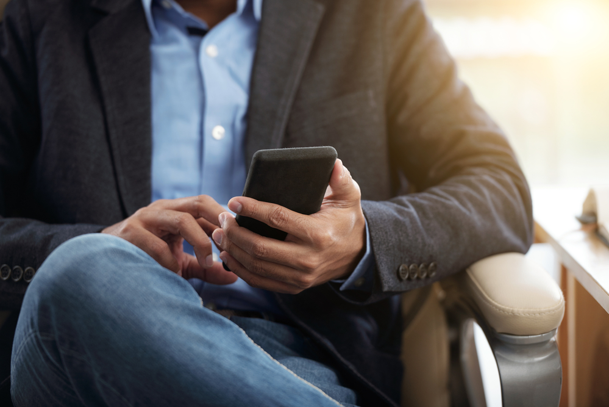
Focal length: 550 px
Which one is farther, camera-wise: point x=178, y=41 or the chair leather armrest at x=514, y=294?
point x=178, y=41

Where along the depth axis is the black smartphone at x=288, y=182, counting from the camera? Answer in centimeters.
47.9

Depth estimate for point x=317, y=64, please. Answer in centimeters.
73.5

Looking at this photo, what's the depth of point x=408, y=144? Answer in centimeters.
76.5

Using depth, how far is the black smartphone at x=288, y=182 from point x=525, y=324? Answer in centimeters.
26.9

